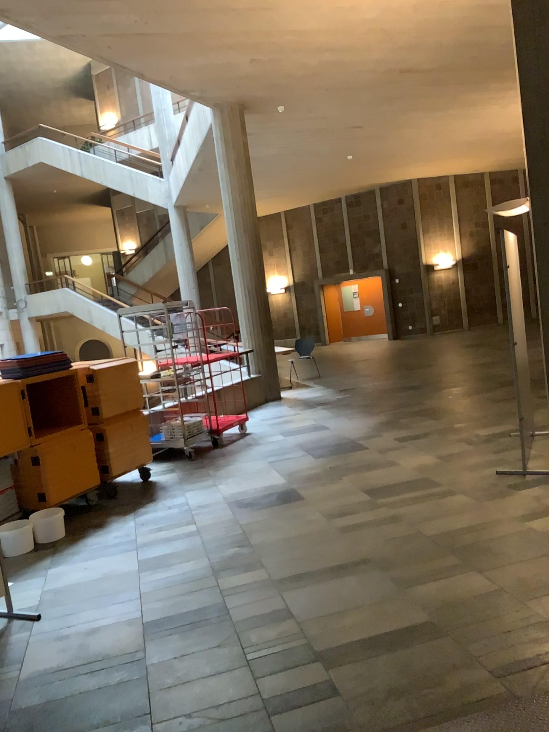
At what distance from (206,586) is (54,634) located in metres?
0.85

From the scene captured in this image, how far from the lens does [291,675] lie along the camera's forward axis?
266 centimetres

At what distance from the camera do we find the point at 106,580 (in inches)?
151

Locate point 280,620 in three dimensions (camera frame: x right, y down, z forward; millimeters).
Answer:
(23, 1300, 3096)

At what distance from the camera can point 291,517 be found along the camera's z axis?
448 centimetres

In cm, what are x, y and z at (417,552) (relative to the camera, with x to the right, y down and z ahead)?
(85, 113, 367)

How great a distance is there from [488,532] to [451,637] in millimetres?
1190

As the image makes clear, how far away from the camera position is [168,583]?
3689 millimetres

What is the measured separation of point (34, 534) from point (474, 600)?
3.12m

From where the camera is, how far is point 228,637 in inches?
118

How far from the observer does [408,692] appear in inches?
96.2

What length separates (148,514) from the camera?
195 inches

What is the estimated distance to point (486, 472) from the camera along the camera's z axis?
4.86 meters

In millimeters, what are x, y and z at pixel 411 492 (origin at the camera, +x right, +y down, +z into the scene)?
(1043, 981, 4684)

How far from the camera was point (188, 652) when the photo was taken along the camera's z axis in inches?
115
